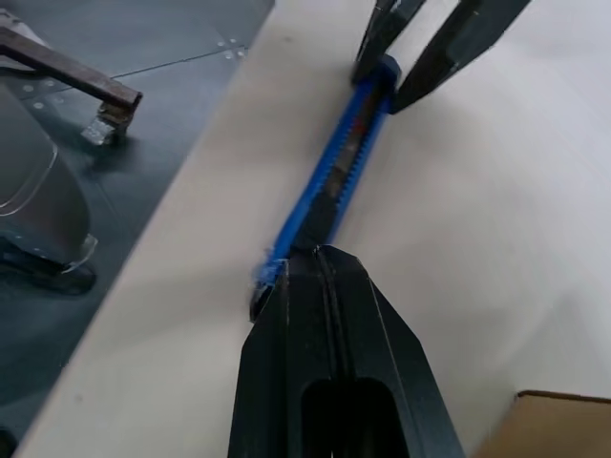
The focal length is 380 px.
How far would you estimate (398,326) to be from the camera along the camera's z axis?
6.9cm

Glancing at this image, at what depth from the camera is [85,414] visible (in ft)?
0.291

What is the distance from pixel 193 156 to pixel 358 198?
55 mm

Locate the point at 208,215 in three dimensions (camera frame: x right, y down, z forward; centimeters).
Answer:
(-2.7, -0.4, 11.1)

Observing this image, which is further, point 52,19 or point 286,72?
point 52,19

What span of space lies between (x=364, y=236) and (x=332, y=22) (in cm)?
9.3

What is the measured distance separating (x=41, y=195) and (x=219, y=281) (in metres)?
0.278

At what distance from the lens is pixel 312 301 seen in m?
0.069

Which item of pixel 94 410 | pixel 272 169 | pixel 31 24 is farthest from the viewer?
pixel 31 24

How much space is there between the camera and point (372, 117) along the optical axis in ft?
0.466

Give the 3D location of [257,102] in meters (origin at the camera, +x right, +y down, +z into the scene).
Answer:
(-0.015, -0.044, 0.134)

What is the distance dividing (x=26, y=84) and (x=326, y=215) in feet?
3.388

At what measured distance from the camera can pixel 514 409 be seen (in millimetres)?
128

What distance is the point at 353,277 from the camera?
0.244 ft

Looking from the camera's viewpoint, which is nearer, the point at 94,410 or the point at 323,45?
the point at 94,410

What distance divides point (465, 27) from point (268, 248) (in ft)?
0.297

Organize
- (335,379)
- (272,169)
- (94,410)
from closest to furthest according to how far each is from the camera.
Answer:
(335,379)
(94,410)
(272,169)

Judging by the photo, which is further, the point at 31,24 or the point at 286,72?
the point at 31,24

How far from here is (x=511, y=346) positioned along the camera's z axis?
0.137m

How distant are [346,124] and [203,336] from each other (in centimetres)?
8.6

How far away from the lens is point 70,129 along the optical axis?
2.850 feet

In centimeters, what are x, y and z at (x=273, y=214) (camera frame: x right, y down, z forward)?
(-0.8, -0.4, 11.8)

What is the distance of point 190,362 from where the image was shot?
0.097 m
